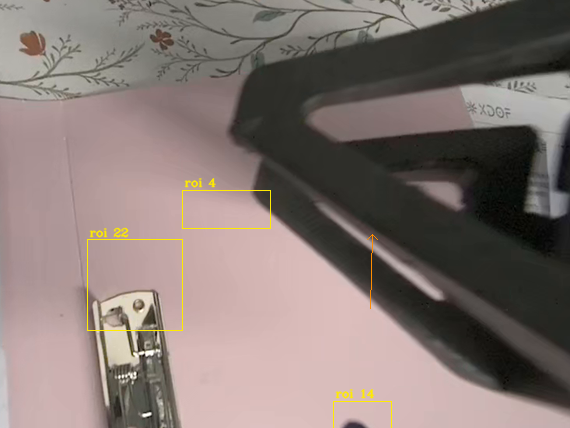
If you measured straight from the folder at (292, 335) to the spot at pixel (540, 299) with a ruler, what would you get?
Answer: 209 millimeters
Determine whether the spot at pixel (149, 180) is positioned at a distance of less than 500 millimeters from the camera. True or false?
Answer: True
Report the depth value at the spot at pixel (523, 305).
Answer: 91 millimeters
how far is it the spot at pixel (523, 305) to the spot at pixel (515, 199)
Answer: 81 millimeters
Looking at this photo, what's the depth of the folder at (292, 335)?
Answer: 291 millimeters
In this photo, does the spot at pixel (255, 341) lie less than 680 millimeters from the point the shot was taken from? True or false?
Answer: True
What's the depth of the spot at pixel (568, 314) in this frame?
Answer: 90 millimeters
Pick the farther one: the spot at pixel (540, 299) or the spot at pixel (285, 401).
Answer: The spot at pixel (285, 401)
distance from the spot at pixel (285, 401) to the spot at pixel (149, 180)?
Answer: 124 millimeters
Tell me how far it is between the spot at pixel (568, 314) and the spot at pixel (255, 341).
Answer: 203 millimeters
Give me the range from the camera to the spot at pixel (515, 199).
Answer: 166 millimeters
